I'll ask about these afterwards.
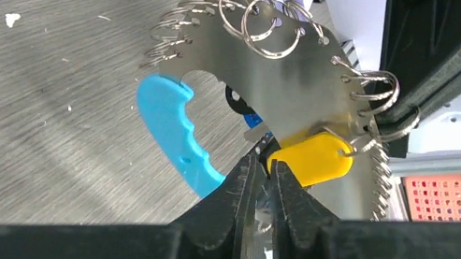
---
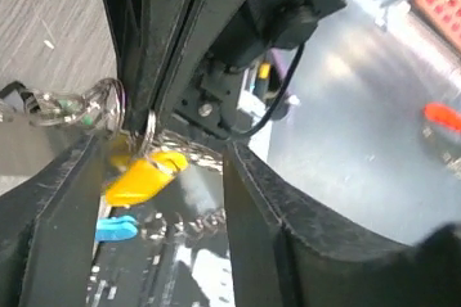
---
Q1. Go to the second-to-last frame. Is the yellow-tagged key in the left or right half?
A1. right

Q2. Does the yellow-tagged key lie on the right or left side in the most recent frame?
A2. left

